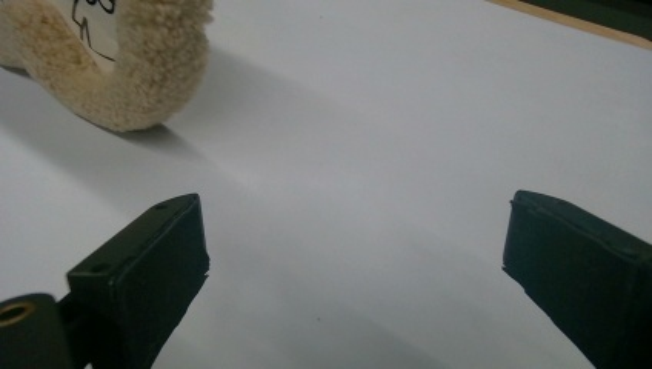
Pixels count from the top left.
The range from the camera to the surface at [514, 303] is 14.2 centimetres.
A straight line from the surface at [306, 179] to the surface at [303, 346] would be 7.9 centimetres long.
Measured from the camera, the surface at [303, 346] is 12.1 centimetres away.
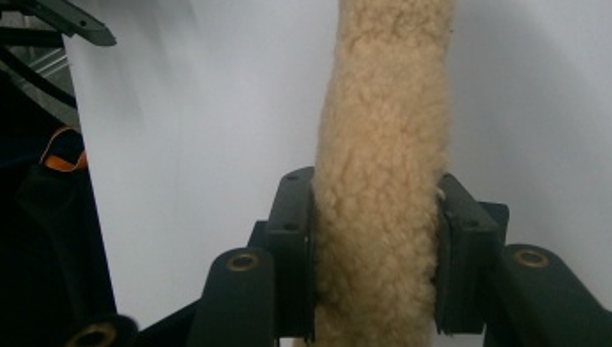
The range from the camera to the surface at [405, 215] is 8.2 centimetres.
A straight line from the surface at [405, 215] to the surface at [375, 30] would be 4.8 centimetres long.
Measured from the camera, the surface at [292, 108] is 23.4 centimetres away.
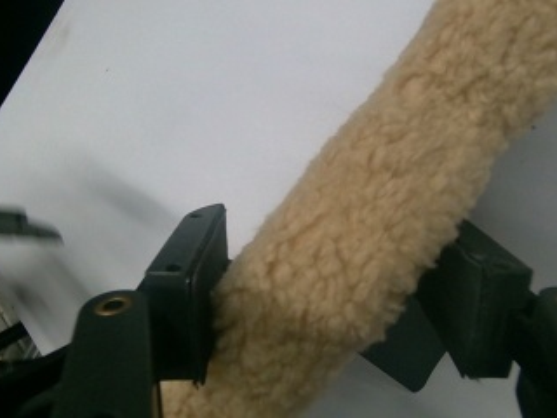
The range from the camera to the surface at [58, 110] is 36.1 centimetres.
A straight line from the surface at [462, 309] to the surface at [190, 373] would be 5.5 centimetres long.
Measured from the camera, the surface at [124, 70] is 32.7 centimetres away.
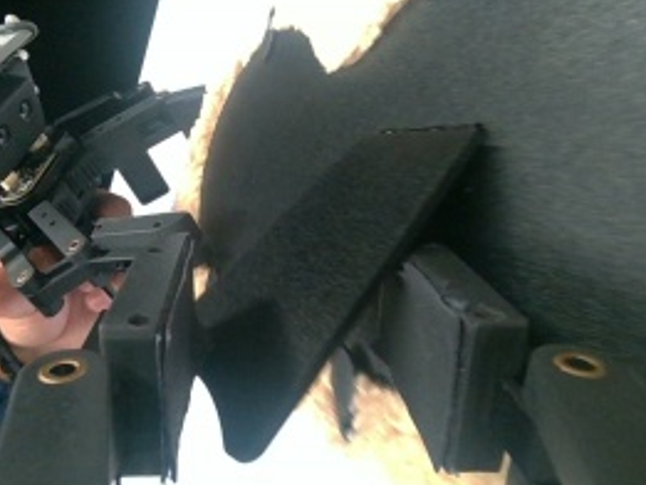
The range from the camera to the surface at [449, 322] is 7.4 centimetres.
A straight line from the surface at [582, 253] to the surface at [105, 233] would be 17.7 centimetres long.
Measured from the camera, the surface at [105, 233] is 21.6 centimetres away.
